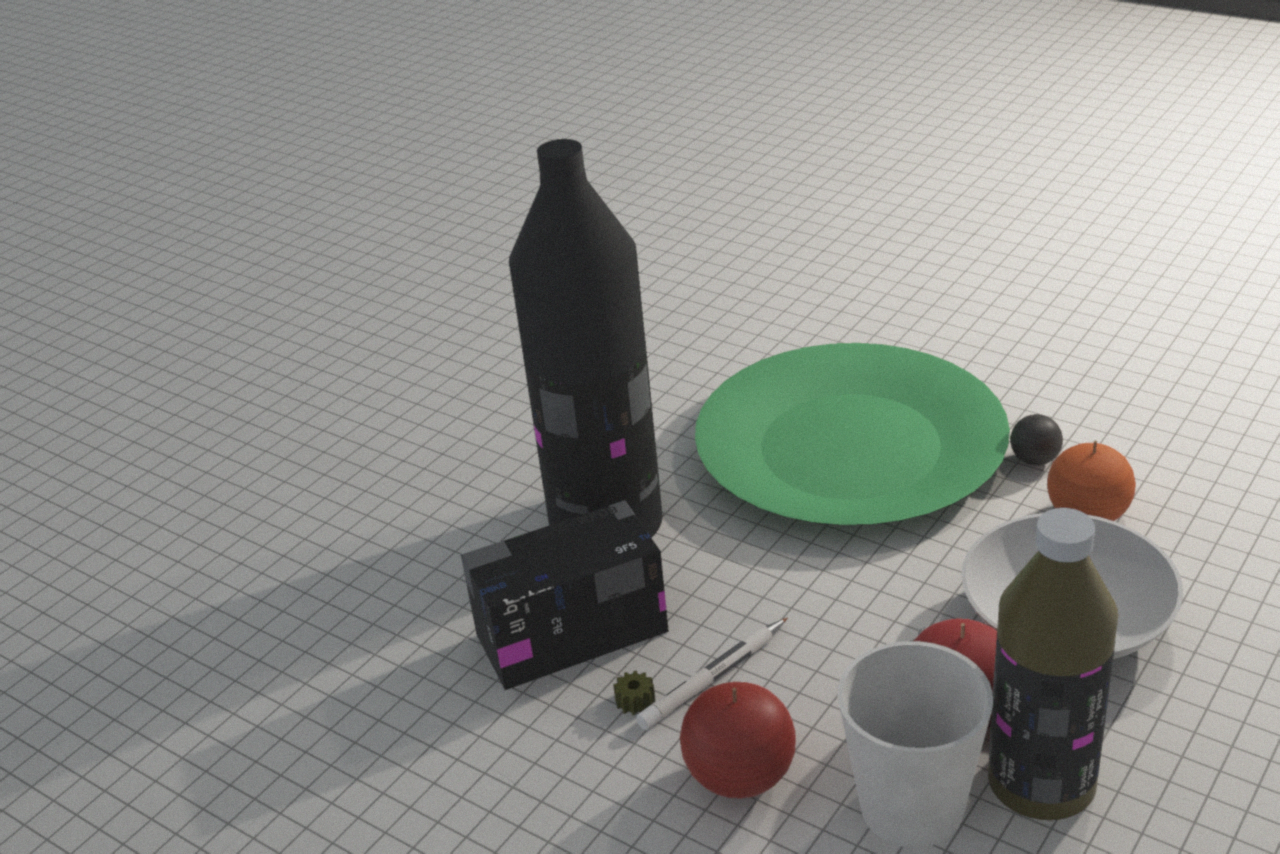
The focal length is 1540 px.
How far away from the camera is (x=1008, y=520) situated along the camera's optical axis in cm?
114.4

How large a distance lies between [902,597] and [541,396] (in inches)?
11.45

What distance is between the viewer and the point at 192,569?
117.9 centimetres

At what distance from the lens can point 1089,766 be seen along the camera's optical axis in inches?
35.37

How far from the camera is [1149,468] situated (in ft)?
3.872

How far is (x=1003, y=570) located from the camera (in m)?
1.080

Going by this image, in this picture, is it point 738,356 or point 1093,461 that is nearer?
point 1093,461

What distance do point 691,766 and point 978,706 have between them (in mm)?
175

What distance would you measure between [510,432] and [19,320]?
1.854 feet

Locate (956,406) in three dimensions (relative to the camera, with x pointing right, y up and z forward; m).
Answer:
(0.256, 0.017, 1.248)

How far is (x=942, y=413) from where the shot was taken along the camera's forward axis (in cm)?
124.9

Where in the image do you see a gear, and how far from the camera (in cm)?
[634,692], 101.1 cm

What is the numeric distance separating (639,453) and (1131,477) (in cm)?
35.3

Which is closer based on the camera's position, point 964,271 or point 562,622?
point 562,622

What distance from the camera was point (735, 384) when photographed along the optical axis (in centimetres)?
128.7

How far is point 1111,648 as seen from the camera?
0.854 metres

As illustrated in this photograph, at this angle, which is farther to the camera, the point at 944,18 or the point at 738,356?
the point at 944,18

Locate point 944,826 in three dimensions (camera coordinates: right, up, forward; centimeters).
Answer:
(17.8, -23.3, 89.9)

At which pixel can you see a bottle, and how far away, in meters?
(584, 346), 1.044 meters
